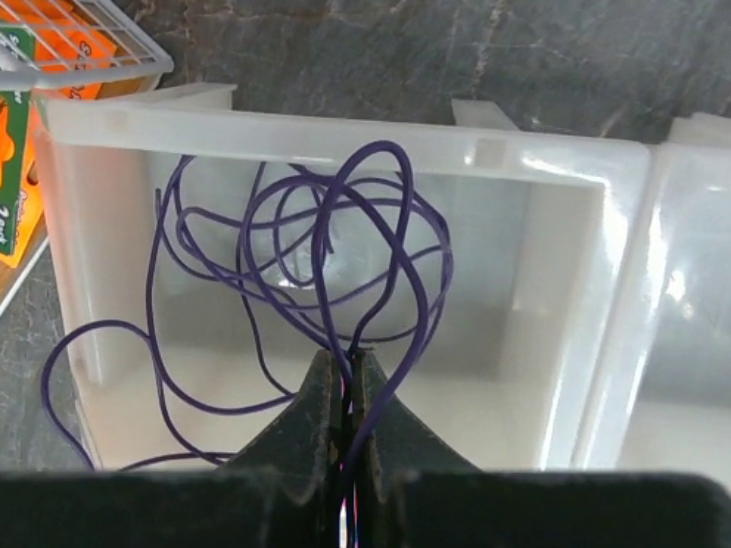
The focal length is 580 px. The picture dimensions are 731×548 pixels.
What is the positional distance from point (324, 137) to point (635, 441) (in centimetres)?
17.0

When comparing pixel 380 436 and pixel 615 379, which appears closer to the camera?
pixel 380 436

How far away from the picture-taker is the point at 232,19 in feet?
0.659

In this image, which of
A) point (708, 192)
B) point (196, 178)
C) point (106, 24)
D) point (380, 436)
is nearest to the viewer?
point (380, 436)

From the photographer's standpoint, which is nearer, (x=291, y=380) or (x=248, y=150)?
(x=248, y=150)

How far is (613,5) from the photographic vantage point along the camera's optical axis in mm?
188

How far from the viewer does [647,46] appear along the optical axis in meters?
0.190

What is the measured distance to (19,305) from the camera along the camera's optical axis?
25.4 cm

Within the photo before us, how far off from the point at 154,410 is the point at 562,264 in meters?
0.148

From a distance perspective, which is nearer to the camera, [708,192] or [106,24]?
[708,192]

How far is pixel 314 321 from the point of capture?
0.236 meters

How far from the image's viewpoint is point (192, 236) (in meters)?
0.230

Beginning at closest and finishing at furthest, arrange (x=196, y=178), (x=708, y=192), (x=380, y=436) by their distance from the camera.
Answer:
(x=380, y=436)
(x=708, y=192)
(x=196, y=178)

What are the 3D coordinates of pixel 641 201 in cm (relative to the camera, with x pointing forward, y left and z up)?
(13.2, -6.3, 1.6)

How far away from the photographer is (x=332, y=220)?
223mm

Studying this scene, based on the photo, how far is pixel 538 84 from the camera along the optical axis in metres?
0.198

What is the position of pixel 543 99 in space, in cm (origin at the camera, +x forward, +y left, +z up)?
(20.0, -6.1, 6.0)

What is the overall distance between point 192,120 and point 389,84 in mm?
88

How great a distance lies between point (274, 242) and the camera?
0.741 feet

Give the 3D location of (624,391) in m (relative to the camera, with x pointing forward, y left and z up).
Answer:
(0.150, -0.068, -0.031)

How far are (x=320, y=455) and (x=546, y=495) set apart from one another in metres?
0.054

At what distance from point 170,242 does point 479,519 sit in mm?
217

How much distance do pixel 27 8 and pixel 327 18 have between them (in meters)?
0.091
